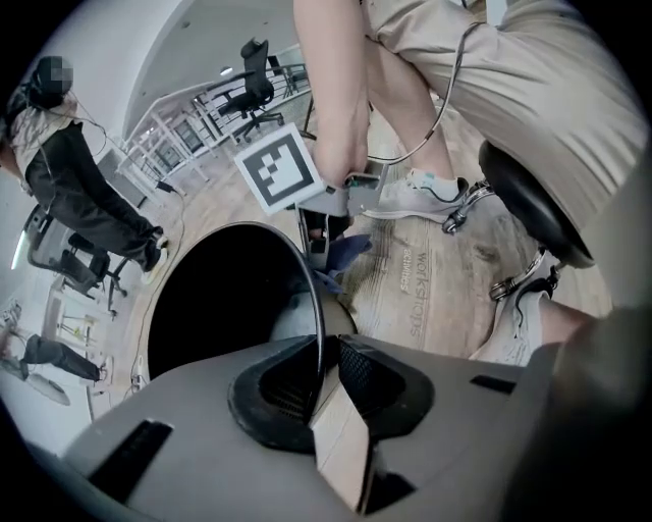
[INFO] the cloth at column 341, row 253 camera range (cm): 25.2
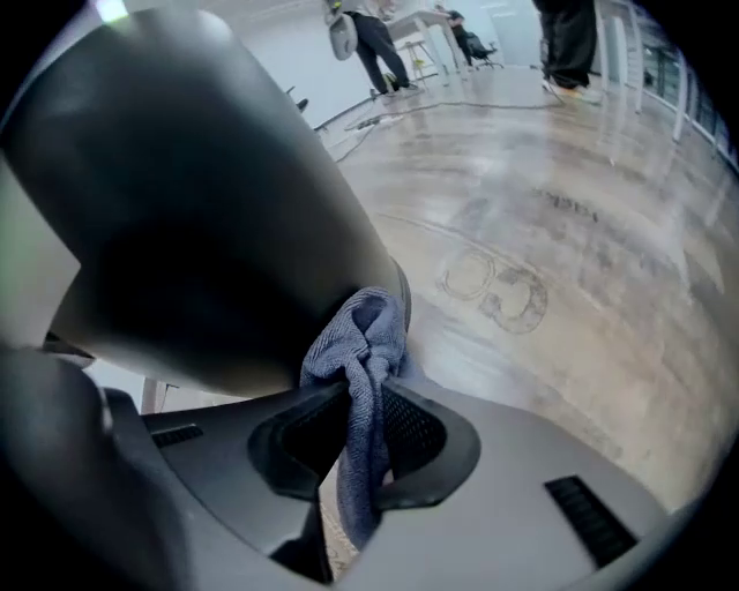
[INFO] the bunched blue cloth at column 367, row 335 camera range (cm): 10.7
